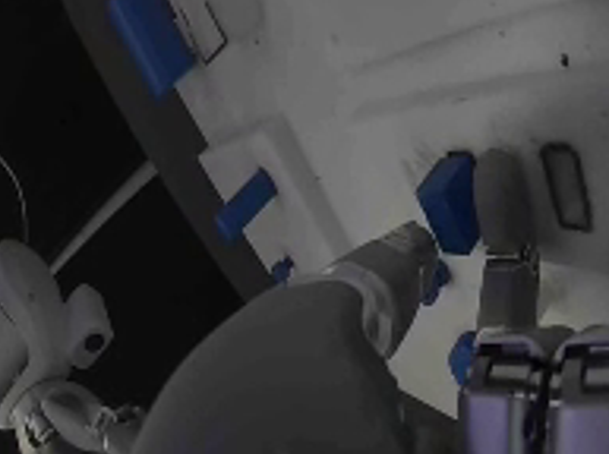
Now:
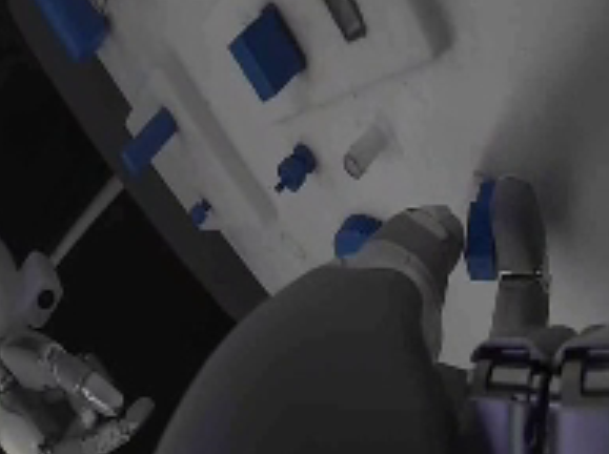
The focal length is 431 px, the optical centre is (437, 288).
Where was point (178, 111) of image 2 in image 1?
[280, 177]
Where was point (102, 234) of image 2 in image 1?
[129, 222]
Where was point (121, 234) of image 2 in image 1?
[148, 224]
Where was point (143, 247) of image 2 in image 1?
[170, 239]
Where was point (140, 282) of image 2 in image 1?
[164, 274]
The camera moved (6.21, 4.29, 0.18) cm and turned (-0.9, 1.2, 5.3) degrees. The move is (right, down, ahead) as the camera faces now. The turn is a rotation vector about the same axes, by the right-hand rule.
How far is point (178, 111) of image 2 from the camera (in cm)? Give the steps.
Match in image 1: (280, 177)
Lens distortion: too large to triangulate
Depth ≈ 22.6 cm
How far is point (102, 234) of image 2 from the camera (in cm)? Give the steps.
Match in image 1: (129, 222)
Lens distortion: too large to triangulate
Depth ≈ 113.0 cm
